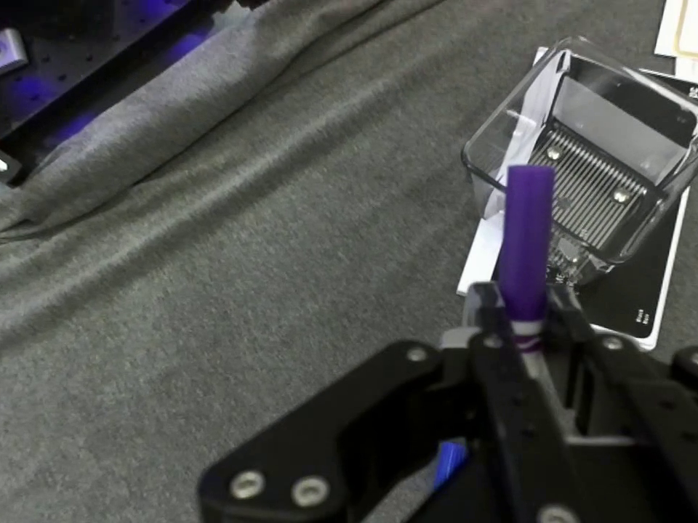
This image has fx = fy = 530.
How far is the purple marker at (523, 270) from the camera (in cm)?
15.6
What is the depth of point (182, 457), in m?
0.33
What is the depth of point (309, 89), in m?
0.41
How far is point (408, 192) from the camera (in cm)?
37.6
